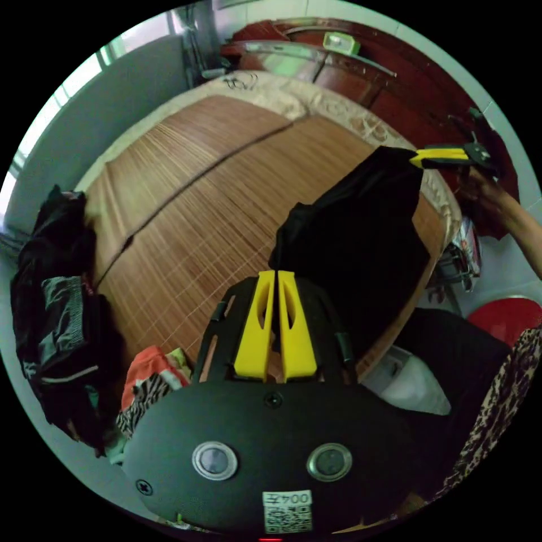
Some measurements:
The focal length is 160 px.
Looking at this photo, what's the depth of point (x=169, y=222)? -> 38.5 cm
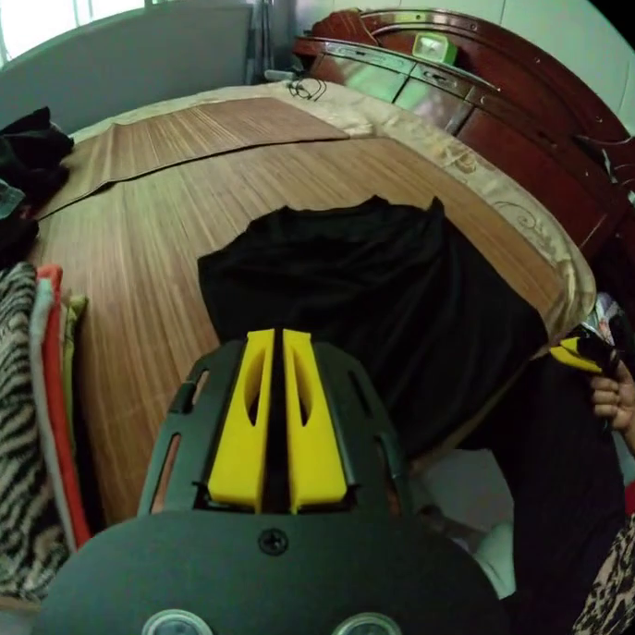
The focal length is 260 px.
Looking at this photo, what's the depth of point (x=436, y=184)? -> 67.0 cm
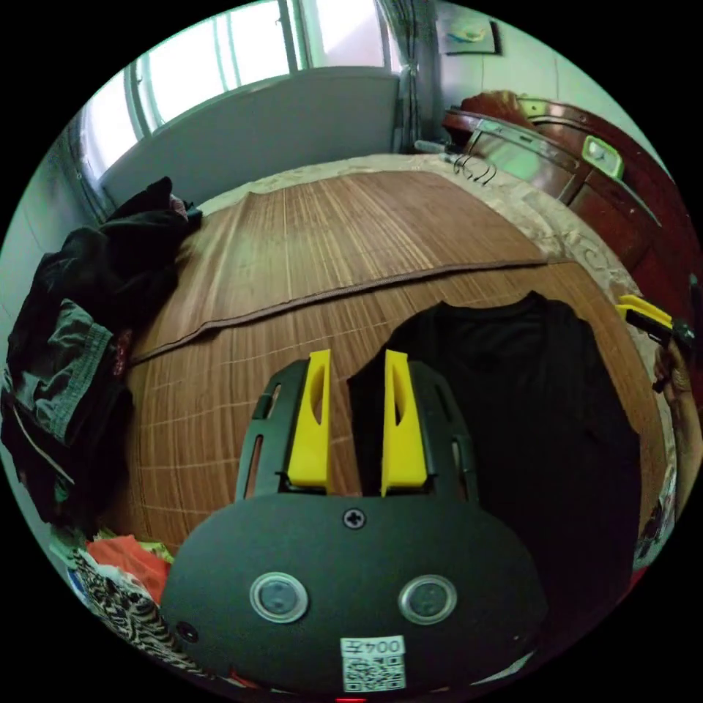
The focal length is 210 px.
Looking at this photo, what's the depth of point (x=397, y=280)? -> 30.1 cm
